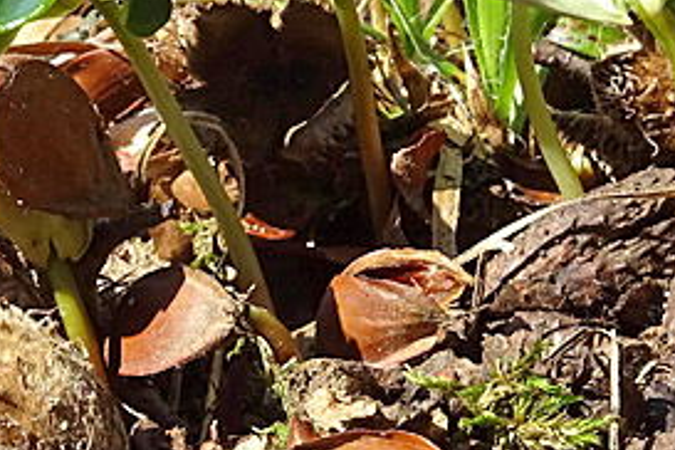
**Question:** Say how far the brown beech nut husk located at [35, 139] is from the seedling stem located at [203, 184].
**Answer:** 1.8 centimetres.

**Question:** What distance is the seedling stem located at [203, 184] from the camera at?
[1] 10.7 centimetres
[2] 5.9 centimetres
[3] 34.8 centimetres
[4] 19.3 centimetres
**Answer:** 4

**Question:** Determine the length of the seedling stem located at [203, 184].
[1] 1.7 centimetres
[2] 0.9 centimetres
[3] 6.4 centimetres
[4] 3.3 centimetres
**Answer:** 4

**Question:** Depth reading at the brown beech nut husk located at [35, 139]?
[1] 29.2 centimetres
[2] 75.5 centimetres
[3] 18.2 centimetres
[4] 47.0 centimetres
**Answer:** 3

